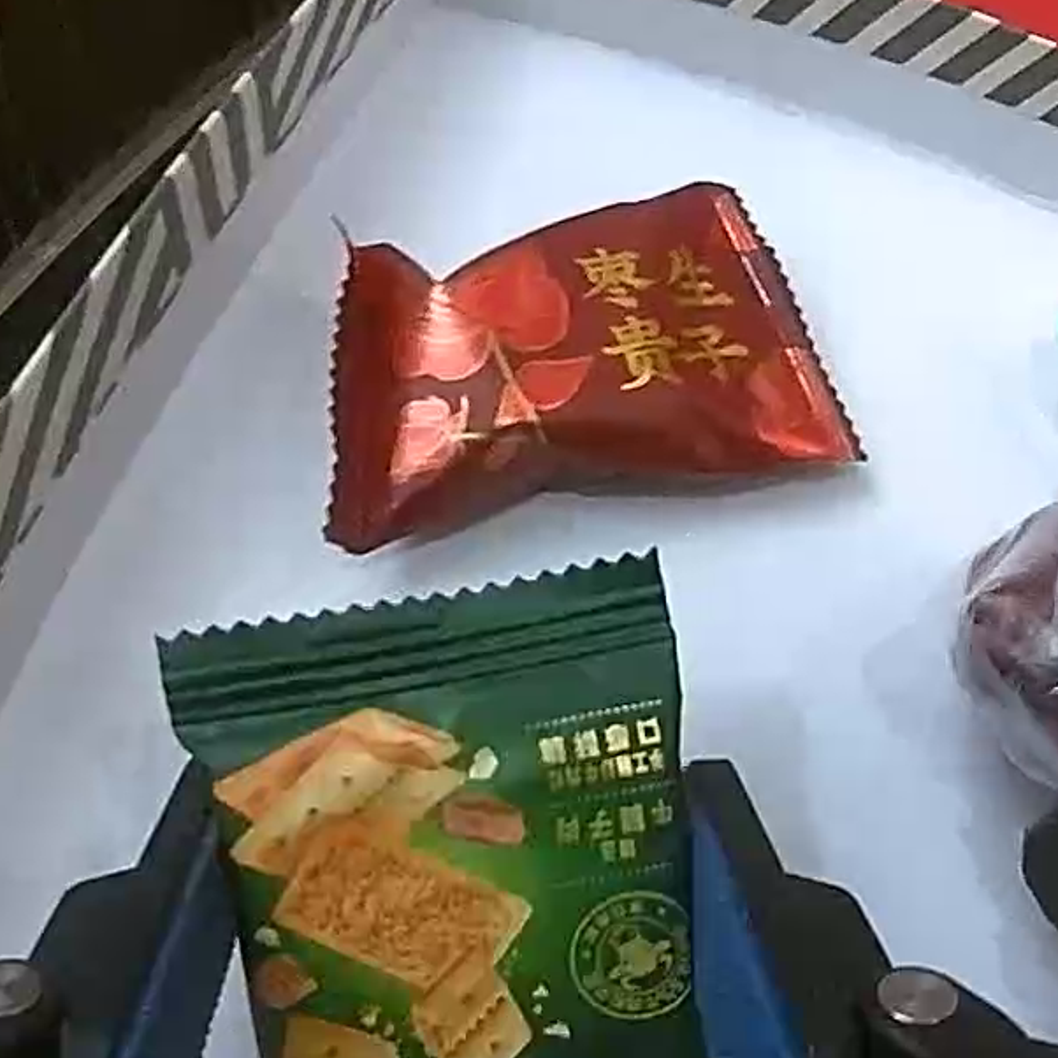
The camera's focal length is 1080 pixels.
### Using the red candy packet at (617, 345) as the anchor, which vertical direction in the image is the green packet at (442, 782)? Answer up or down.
down

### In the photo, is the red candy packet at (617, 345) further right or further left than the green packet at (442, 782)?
right

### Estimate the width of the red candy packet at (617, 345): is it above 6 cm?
No

